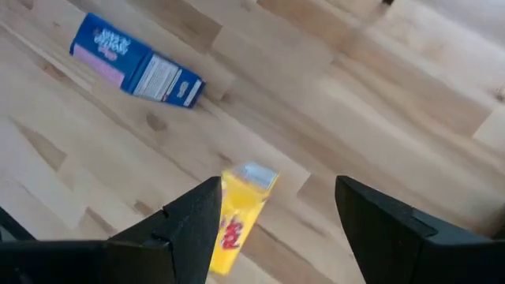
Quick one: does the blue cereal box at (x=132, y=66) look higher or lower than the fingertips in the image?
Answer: Higher.
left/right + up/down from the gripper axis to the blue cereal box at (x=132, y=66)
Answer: Left: 11.3 cm; up: 4.0 cm.
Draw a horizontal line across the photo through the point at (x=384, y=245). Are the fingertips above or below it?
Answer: Above.
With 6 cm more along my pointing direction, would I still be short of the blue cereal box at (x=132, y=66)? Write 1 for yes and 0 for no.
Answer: 1
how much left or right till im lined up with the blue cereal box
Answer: Left: 11.3 cm.
